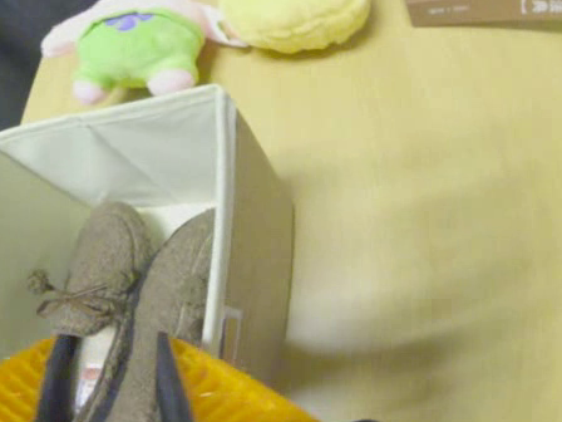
In this picture, how far from the camera is the bench @ column 474, row 217? No need to be exact. 13 in
What's the camera's distance to the open box @ column 261, row 217? No need to be exact. 10 in
Roughly how far is the open box @ column 261, row 217 from the bench @ column 474, row 217 in the actual scene? No need to be exact. 8 in
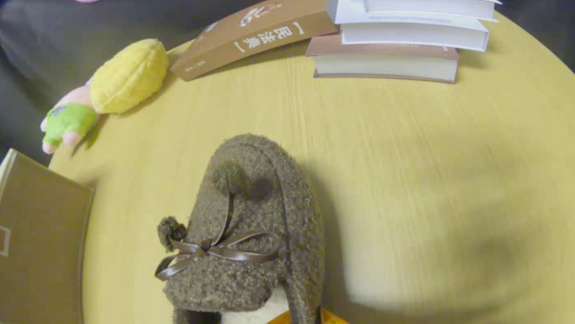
In this picture, how far from the camera is the point at column 337, row 137? No need to be exact. 10 in
What's the camera's distance to the brown book @ column 255, row 28? No need to be exact. 12 in
Roughly how far is the brown book @ column 255, row 28 from the point at column 254, row 58 in the actual scene? No need to be exact. 3 in
